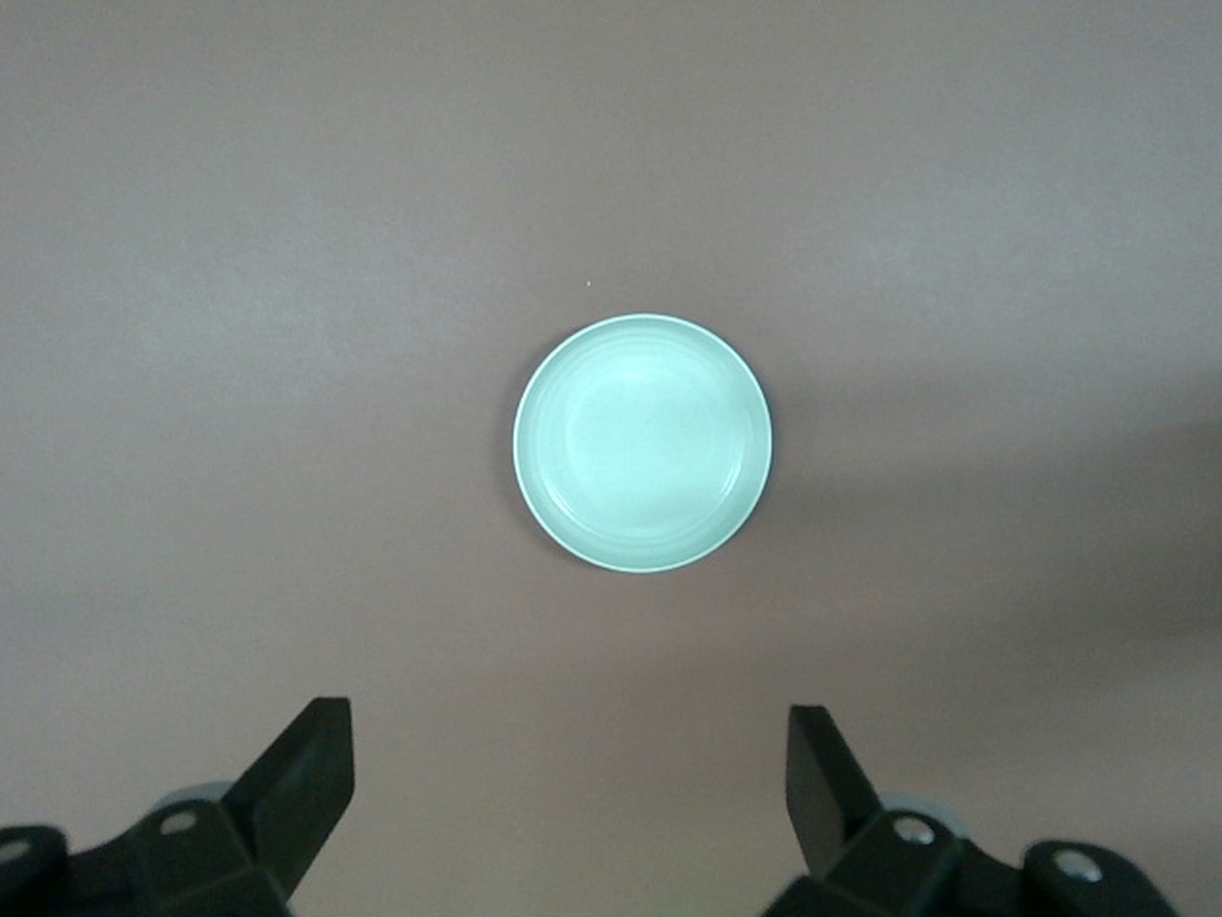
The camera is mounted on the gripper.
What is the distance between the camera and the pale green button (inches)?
roughly 21.0 inches
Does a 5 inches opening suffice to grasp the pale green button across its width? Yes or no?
no
